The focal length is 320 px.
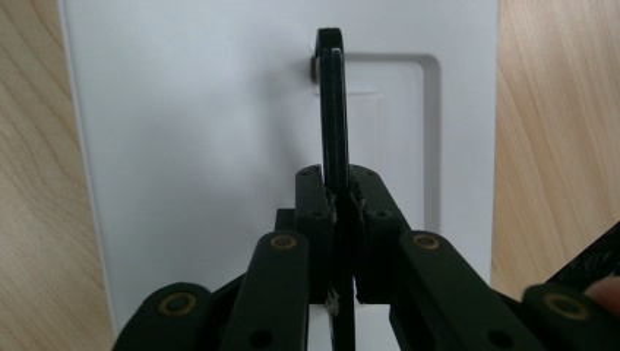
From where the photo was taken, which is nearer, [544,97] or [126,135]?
[126,135]

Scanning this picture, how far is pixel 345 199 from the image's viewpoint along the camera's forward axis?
0.094 meters

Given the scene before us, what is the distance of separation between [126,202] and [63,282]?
43 mm

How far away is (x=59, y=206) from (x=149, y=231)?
36mm

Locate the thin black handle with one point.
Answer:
(331, 110)

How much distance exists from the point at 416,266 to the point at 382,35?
0.105 meters

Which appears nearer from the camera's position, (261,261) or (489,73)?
(261,261)

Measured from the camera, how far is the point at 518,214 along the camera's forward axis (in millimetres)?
201

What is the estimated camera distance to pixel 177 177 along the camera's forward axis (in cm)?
13.8

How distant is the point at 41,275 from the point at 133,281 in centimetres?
3.5

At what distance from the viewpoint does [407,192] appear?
0.159 m

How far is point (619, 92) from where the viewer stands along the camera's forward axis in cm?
21.2

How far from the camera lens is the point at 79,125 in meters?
0.126

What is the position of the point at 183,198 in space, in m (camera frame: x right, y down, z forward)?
(-0.055, 0.010, 0.140)

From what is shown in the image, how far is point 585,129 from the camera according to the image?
0.208 metres

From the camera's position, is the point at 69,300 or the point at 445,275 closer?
the point at 445,275

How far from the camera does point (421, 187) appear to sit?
159 millimetres

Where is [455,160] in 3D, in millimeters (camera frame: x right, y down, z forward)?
(72, -8, 155)
